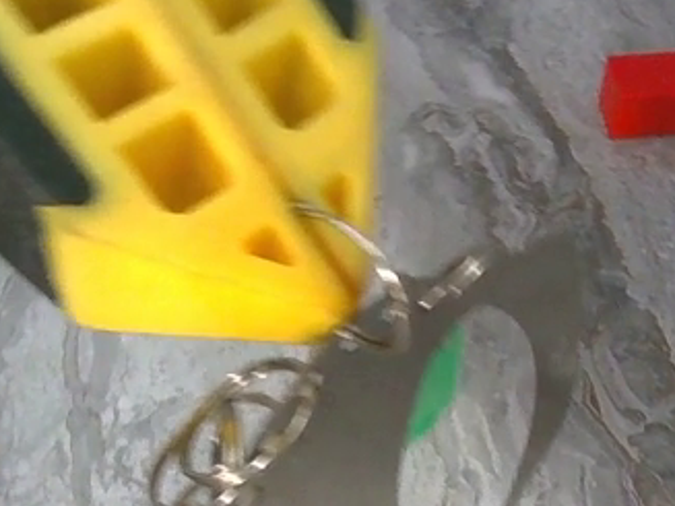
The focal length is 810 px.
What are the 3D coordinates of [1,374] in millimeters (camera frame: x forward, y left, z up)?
(356, 141, -52)

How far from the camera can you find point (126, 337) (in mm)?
360

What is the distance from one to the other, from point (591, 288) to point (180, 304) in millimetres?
279

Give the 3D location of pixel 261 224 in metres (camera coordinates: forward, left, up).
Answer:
(0.102, 0.009, 0.003)

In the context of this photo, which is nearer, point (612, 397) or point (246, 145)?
point (246, 145)

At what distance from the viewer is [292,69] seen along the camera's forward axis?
11.1 centimetres

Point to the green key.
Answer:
(436,387)

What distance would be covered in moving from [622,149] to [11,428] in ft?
1.007

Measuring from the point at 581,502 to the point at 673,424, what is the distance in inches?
2.07

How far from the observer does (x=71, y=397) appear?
345mm

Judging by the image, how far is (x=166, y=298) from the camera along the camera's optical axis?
0.104 m

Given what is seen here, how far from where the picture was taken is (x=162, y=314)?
4.28 inches

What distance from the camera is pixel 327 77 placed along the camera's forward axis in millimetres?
110

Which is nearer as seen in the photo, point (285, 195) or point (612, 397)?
point (285, 195)

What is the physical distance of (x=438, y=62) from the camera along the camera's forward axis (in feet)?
1.467

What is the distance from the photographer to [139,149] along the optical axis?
0.322 ft

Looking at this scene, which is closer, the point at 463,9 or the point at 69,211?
the point at 69,211

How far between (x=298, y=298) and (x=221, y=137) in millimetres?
22
